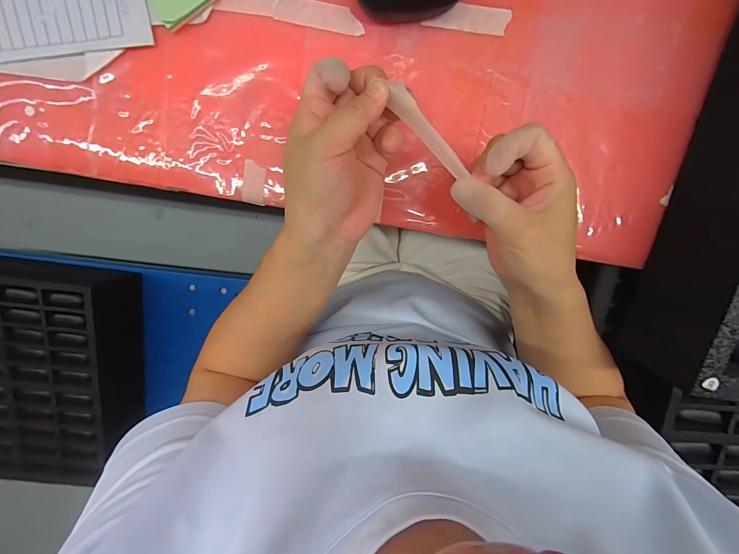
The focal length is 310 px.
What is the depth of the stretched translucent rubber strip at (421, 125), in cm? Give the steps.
Edge pixels: (386, 82), (459, 179)
Actual size ≈ 7.8 cm
Size in the image = sqrt((459 - 386)^2 + (179 - 82)^2) = 121 px
Depth = focal length * actual size / size in the image = 310 * 7.8 / 121 = 20.0 cm
